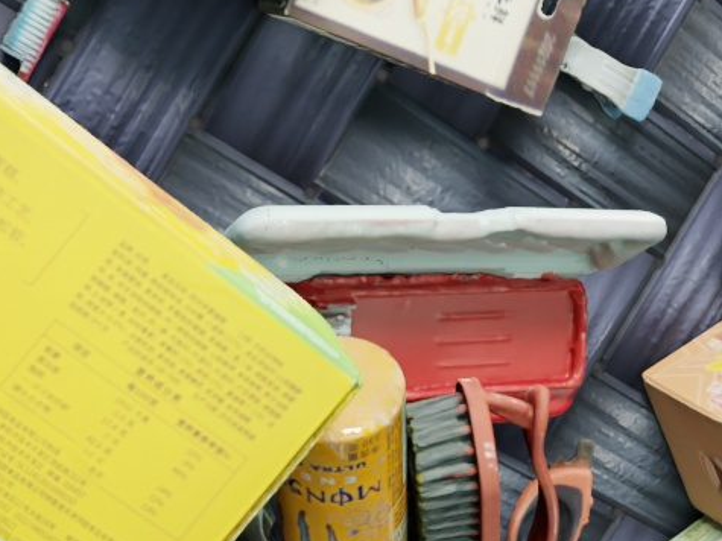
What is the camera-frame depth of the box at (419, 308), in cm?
63.3
